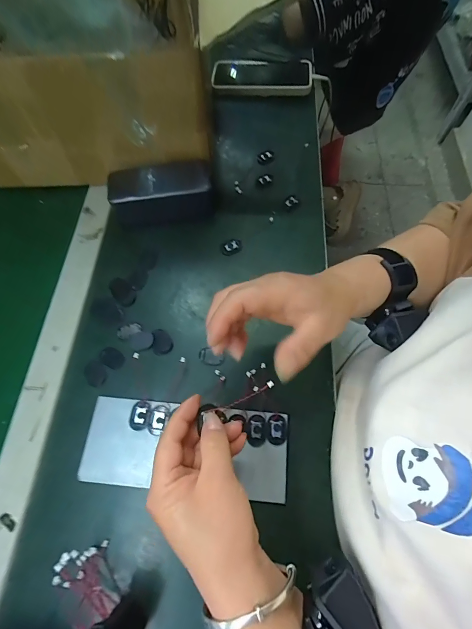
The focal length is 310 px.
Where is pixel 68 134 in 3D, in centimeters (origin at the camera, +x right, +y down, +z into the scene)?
(-20.5, -21.9, 37.7)

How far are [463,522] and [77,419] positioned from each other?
328mm

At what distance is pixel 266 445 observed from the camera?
0.305 meters

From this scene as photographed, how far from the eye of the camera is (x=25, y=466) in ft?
0.995

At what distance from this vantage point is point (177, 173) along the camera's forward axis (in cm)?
39.3

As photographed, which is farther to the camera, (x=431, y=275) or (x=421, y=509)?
(x=431, y=275)

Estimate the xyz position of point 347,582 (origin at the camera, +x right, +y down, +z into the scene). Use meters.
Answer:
(0.071, 0.169, 0.195)

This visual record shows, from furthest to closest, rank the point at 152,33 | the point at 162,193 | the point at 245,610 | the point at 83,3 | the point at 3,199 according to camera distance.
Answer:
1. the point at 3,199
2. the point at 162,193
3. the point at 152,33
4. the point at 83,3
5. the point at 245,610

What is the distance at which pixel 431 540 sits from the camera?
180 millimetres

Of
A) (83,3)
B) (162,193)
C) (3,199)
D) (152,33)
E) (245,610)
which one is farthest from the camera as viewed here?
(3,199)

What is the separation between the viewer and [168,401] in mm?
326

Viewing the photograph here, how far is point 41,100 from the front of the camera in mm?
344

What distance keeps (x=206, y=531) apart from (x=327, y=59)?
0.834 meters

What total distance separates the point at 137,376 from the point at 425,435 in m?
0.271

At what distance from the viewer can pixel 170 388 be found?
33.3 cm

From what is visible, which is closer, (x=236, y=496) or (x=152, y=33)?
(x=236, y=496)

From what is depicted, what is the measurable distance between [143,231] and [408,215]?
1358 millimetres

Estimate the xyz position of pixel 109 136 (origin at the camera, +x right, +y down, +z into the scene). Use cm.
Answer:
(-15.5, -21.9, 38.1)

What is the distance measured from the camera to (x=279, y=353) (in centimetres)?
21.7

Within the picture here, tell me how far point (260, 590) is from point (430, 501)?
119mm

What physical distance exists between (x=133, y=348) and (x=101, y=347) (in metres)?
0.037

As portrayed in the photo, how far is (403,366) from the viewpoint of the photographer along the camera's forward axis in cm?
25.1

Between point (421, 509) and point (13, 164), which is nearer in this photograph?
point (421, 509)
